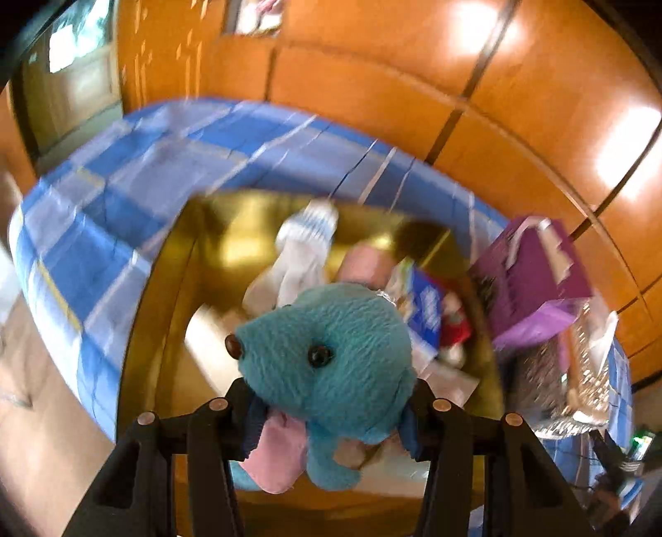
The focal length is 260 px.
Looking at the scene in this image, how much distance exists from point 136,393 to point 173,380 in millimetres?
40

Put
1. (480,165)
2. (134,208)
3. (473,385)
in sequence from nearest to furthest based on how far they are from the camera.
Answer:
1. (473,385)
2. (134,208)
3. (480,165)

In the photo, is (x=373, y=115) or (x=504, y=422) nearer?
(x=504, y=422)

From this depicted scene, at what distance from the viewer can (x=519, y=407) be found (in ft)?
0.627

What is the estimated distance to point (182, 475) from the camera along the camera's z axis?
0.131 m

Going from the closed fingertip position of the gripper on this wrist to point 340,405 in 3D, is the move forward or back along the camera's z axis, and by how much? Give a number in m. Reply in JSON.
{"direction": "back", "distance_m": 0.046}

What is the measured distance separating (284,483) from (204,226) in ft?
0.790

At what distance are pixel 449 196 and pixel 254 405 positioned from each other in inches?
17.26

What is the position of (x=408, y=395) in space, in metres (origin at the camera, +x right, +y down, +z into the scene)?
(0.030, 0.040, 0.087)

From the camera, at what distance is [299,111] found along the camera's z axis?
0.446 meters

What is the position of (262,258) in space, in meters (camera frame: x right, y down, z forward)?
(-0.066, -0.030, 0.246)

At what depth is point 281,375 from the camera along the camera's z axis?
0.281 ft

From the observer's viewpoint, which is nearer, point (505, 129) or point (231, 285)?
point (231, 285)

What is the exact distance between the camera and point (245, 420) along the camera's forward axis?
0.074 m

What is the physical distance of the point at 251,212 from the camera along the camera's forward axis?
0.775 ft

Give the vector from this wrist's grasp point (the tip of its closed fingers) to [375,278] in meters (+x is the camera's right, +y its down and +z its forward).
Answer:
(0.040, -0.044, 0.084)

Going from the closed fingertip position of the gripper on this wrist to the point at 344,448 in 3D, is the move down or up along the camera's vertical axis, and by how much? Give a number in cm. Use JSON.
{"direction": "down", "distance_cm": 6.7}

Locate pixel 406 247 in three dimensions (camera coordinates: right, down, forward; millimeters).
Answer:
(90, -48, 284)

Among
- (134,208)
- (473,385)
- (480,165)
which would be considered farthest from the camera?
(480,165)

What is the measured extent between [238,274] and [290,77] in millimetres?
465

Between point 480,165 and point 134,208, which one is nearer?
point 134,208

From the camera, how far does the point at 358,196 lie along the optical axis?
0.322 meters

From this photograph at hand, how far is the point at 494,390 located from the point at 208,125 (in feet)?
1.875

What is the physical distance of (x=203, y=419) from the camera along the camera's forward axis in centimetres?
6.8

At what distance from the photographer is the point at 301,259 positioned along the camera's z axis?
0.205 m

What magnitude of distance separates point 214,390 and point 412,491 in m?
0.171

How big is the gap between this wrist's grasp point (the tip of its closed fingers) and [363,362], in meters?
0.046
